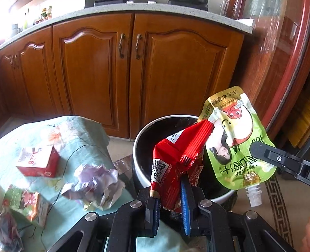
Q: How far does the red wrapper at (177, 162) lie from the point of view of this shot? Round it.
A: 11 centimetres
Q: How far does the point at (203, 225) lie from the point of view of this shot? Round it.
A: 6 centimetres
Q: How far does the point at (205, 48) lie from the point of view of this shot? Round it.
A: 52 centimetres
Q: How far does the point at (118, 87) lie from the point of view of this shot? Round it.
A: 68 centimetres
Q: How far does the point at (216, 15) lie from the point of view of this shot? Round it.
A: 40 centimetres
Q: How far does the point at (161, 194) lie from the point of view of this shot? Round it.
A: 10 centimetres
